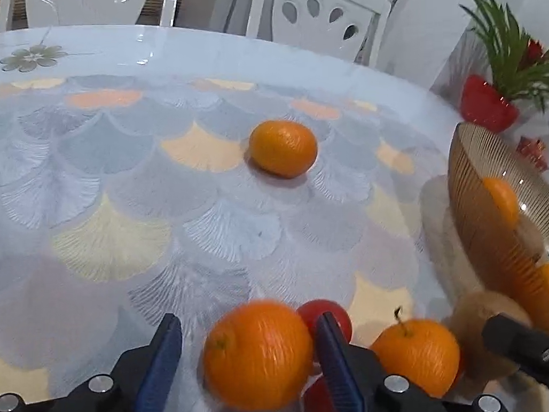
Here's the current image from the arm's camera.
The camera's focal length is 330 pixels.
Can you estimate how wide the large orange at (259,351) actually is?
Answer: about 0.037 metres
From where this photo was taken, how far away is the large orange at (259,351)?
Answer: about 0.101 metres
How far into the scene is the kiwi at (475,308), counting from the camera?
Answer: about 0.149 metres
